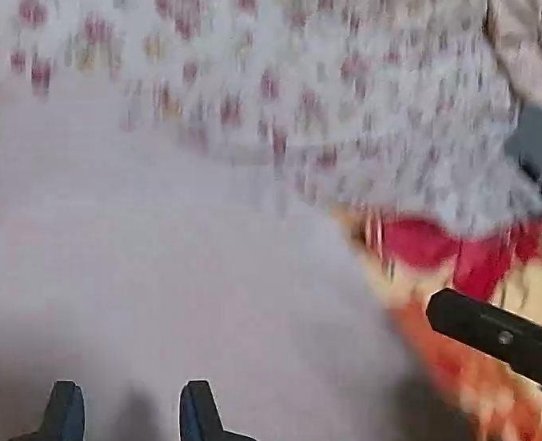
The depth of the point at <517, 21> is 791mm.
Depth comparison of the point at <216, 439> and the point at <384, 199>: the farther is the point at <384, 199>.
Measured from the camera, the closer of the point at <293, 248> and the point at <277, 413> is the point at <277, 413>.
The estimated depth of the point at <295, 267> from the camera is 256mm.
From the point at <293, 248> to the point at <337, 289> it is 33mm.
